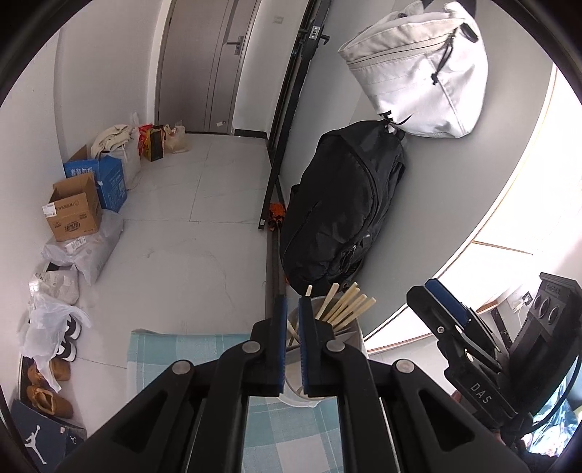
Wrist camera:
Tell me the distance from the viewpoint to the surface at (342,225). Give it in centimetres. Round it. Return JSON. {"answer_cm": 42}
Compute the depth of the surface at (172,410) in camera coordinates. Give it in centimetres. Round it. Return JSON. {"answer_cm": 4}
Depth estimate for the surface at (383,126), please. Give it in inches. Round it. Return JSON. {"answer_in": 15}
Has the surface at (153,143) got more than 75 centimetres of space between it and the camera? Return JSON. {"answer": true}
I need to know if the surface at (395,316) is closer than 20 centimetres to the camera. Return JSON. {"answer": false}
